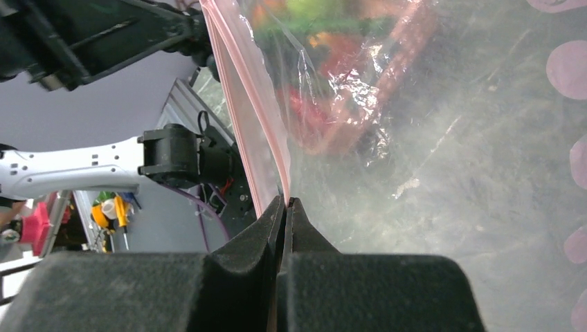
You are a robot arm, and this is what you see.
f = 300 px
### Camera distance of the spot at column 316, row 157, in cm? Number only.
43.0

### distance from camera to the spot at column 182, row 243, in cm? Number only.
60.6

### Would you say the spot at column 366, row 224 or the spot at column 61, row 231 is farther from the camera?
spot at column 61, row 231

